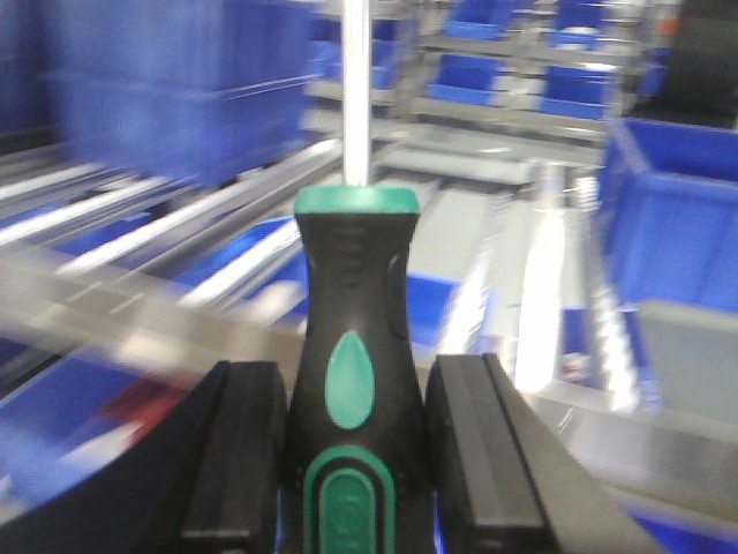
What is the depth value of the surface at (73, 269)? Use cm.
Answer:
62.2 centimetres.
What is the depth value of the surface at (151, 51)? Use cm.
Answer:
93.4 centimetres.
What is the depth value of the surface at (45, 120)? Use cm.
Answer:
109.5 centimetres.
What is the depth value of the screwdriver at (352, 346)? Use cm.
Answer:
10.8 centimetres.
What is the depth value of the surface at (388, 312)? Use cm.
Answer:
11.2 centimetres.
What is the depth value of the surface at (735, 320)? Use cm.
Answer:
67.2 centimetres.
